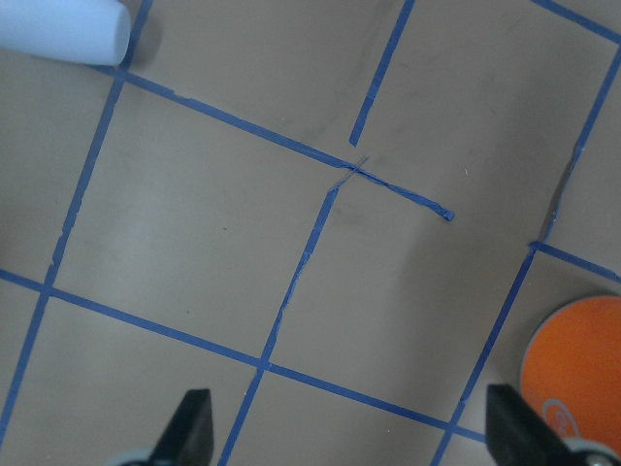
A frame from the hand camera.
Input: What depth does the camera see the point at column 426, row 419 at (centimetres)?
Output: 53.2 centimetres.
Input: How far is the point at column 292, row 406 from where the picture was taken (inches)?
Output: 20.3 inches.
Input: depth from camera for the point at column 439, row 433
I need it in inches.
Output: 21.1 inches.
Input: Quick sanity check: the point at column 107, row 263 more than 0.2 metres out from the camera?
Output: Yes.
